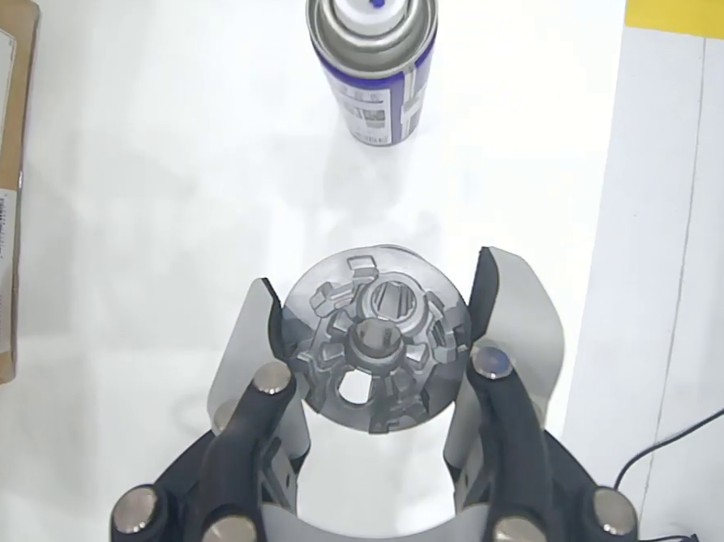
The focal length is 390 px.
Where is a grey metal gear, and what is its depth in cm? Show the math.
Position in the image: (381, 313)
Opposite edges: (358, 249), (398, 429)
Size in the image = √((398 - 358)² + (429 - 249)²) = 184 px
Physical size ≈ 5.0 cm
Depth = focal length × physical size / size in the image = 390 × 5.0 / 184 = 10.6 cm
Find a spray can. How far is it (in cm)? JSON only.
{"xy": [370, 2], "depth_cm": 10.5}
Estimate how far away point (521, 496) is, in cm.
6.5
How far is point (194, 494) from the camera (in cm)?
7.4
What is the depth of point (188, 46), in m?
0.217
